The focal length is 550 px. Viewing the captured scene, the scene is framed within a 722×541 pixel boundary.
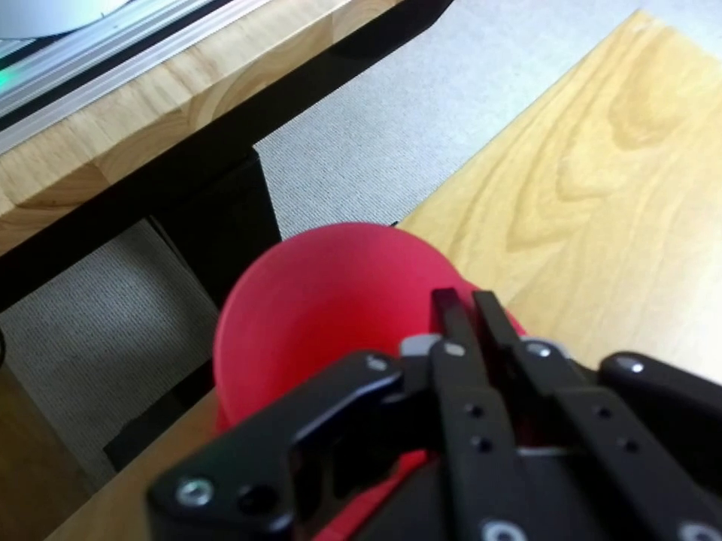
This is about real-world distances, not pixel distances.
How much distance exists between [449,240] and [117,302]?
96.3cm

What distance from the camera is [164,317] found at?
1.066m

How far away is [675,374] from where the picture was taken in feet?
0.382

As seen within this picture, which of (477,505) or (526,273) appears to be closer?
(477,505)

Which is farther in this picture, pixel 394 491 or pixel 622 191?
pixel 622 191

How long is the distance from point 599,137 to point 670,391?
0.218 m

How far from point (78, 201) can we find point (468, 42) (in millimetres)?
1205

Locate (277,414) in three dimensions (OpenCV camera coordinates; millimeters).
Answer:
(-16, 27, 103)

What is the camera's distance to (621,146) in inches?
11.52

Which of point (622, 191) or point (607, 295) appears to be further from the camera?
point (622, 191)

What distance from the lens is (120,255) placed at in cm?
111.4

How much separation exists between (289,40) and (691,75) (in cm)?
24.4

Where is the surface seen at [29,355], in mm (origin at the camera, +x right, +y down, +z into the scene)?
(-624, 161, 1039)

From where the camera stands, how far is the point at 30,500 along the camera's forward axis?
942 mm

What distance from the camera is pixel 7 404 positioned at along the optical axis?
1006 mm

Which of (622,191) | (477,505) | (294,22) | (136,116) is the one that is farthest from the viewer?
(294,22)

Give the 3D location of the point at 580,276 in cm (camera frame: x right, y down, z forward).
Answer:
(10.4, 0.3, 26.3)

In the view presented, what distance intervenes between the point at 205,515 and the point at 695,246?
269 mm

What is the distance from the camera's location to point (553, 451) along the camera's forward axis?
9.6 cm

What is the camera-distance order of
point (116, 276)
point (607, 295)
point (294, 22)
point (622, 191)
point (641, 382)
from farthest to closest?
1. point (116, 276)
2. point (294, 22)
3. point (622, 191)
4. point (607, 295)
5. point (641, 382)

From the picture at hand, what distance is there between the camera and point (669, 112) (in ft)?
0.987

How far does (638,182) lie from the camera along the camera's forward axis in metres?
0.284

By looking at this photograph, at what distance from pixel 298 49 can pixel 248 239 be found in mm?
222
